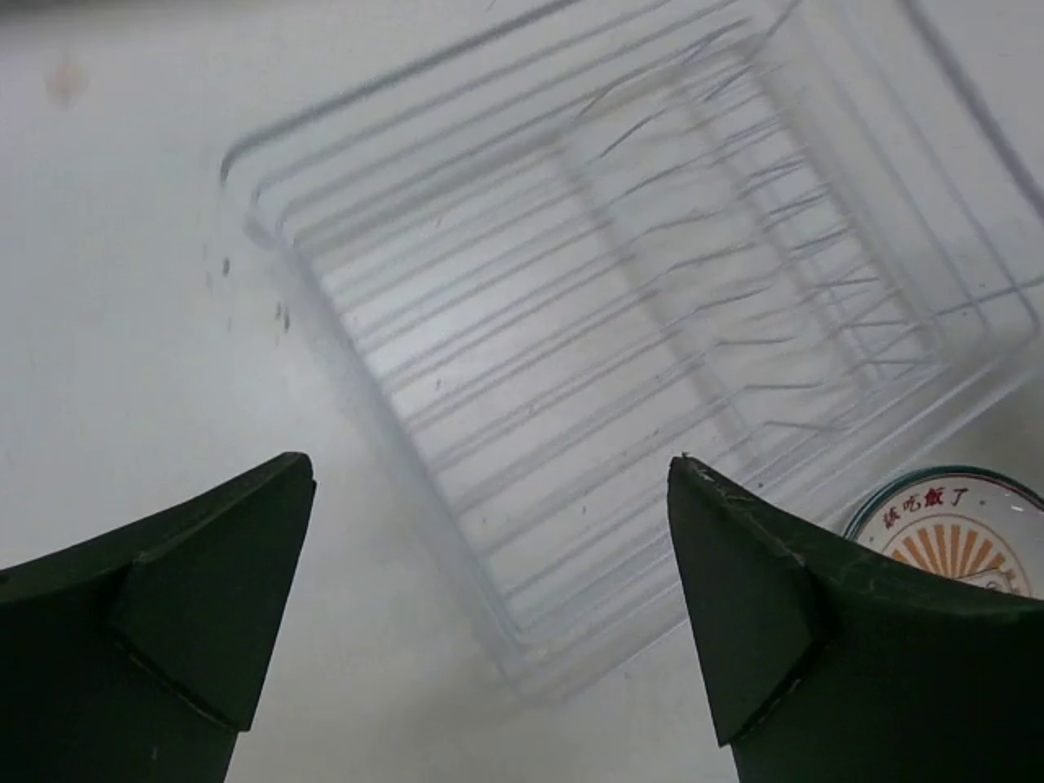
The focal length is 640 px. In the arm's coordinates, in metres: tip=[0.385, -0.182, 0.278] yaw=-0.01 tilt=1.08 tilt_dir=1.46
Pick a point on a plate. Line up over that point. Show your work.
Plate: pixel (963, 522)
Going straight down, the gripper lands at: (432, 501)
Gap right in the picture ≈ 0.373 m
Gap up in the picture ≈ -0.014 m
Picture right, in the arm's axes = (cos(yaw), sin(yaw)) = (cos(-0.01), sin(-0.01)) = (1.000, -0.010)
Picture up, in the arm's axes = (-sin(yaw), cos(yaw)) = (0.010, 1.000)
Move = gap right * picture right + gap up * picture up = 0.373 * (1.000, -0.010) + (-0.014) * (0.010, 1.000) = (0.373, -0.018) m
Target = tip + move = (0.385, -0.182) + (0.373, -0.018) = (0.758, -0.200) m
Distance to move = sqrt(0.373^2 + (-0.018)^2) = 0.373 m
Lined up before moving (within 0.02 m)? 0.373 >= 0.02, so no
